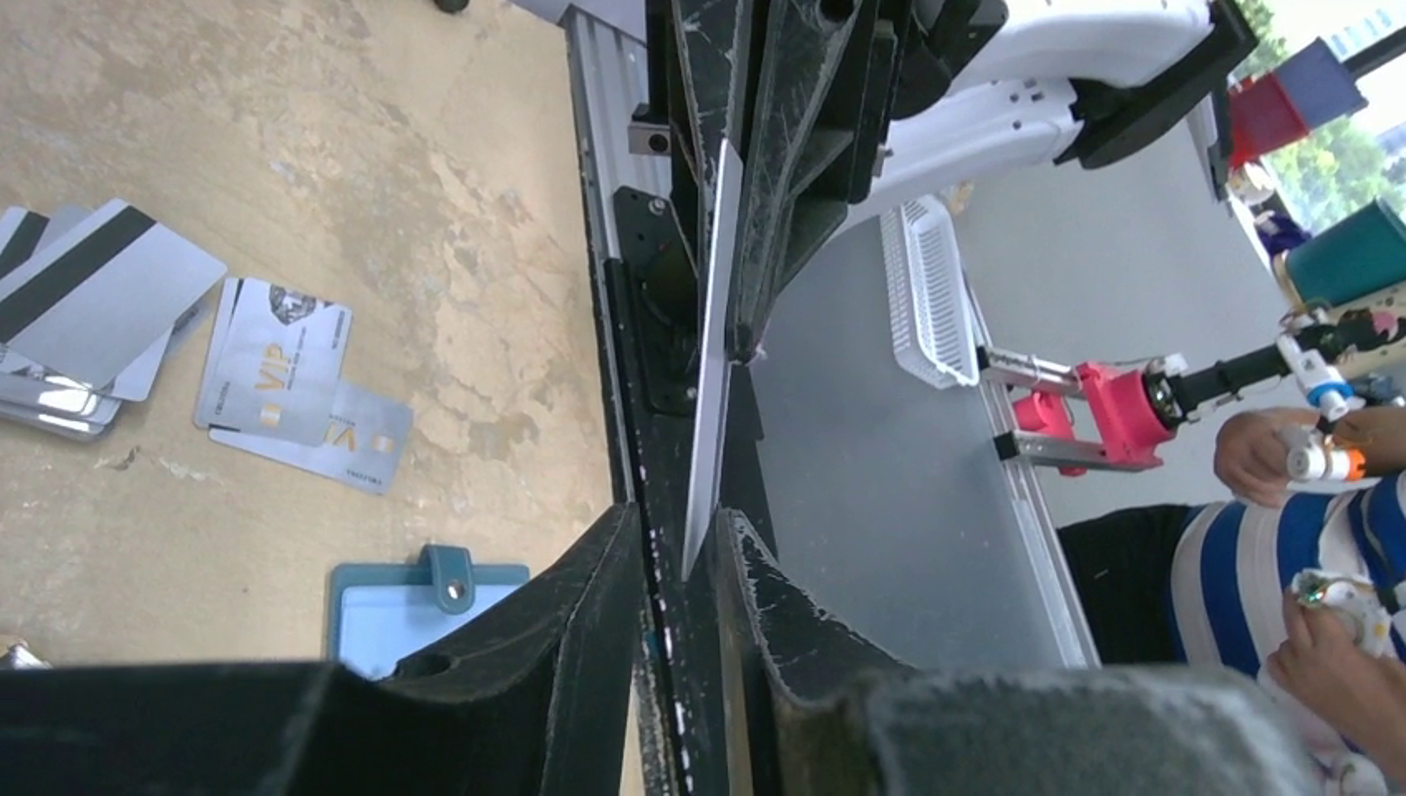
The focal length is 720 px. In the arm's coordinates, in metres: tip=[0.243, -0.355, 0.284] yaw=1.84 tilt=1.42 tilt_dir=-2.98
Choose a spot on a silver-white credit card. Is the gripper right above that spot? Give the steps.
Silver-white credit card: pixel (95, 297)
Going straight down, the gripper lands at: (355, 692)
Offset right in the image: about -0.152 m
Offset up in the image: about 0.146 m
Image right, in the arm's axes = (cos(yaw), sin(yaw)) = (cos(1.84), sin(1.84)) = (-0.266, 0.964)
Image up, in the arm's axes = (-sin(yaw), cos(yaw)) = (-0.964, -0.266)
Move = offset right * image right + offset up * image up = -0.152 * (-0.266, 0.964) + 0.146 * (-0.964, -0.266) = (-0.100, -0.185) m
Target = tip + move = (0.243, -0.355) + (-0.100, -0.185) = (0.143, -0.540) m
Length of the move = sqrt((-0.100)^2 + (-0.185)^2) = 0.210 m
Lined up (within 0.02 m)? 0.210 >= 0.02, so no
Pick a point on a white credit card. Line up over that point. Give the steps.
White credit card: pixel (281, 355)
Going straight down, the gripper lands at: (355, 692)
Offset right in the image: about -0.078 m
Offset up in the image: about 0.157 m
Image right, in the arm's axes = (cos(yaw), sin(yaw)) = (cos(1.84), sin(1.84)) = (-0.266, 0.964)
Image up, in the arm's axes = (-sin(yaw), cos(yaw)) = (-0.964, -0.266)
Move = offset right * image right + offset up * image up = -0.078 * (-0.266, 0.964) + 0.157 * (-0.964, -0.266) = (-0.131, -0.117) m
Target = tip + move = (0.243, -0.355) + (-0.131, -0.117) = (0.112, -0.472) m
Length of the move = sqrt((-0.131)^2 + (-0.117)^2) = 0.176 m
Lined up to begin with (within 0.02 m)? 0.176 >= 0.02, so no
